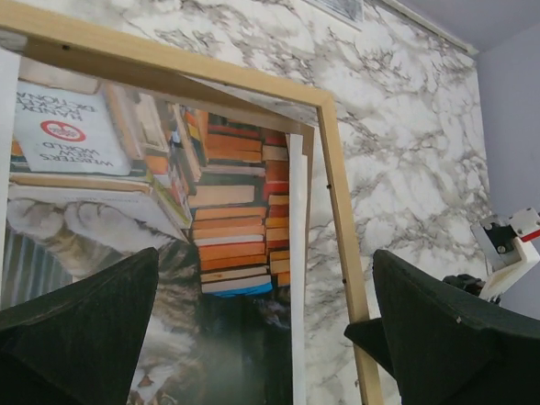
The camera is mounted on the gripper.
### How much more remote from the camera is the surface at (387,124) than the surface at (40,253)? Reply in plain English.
About 11.4 in further away.

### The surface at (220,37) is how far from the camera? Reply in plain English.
Close to 15.8 in.

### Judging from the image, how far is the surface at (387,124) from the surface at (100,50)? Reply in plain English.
They're about 16.6 in apart.

